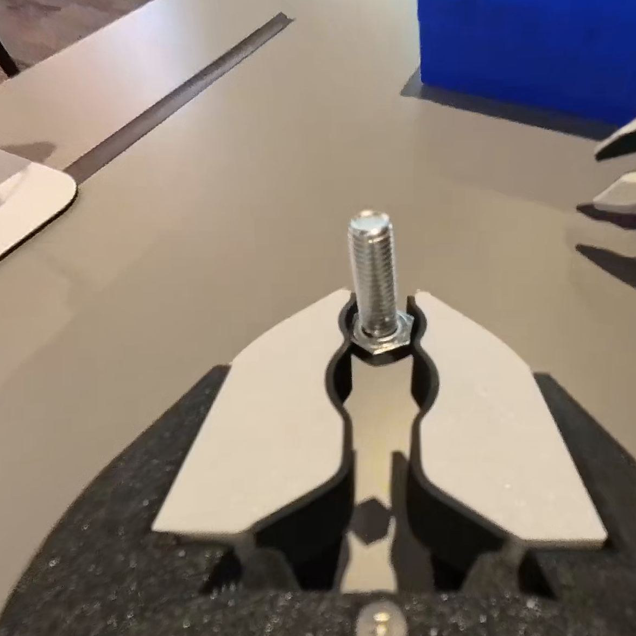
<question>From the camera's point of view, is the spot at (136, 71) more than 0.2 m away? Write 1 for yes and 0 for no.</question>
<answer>1</answer>
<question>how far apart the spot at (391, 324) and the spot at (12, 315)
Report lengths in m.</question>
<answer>approximately 0.261 m</answer>
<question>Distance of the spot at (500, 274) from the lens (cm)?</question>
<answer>approximately 25.5 cm</answer>
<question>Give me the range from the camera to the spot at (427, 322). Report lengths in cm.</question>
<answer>approximately 10.7 cm</answer>
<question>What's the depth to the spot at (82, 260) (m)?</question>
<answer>approximately 0.306 m</answer>
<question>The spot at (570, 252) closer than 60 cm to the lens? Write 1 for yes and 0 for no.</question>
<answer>1</answer>
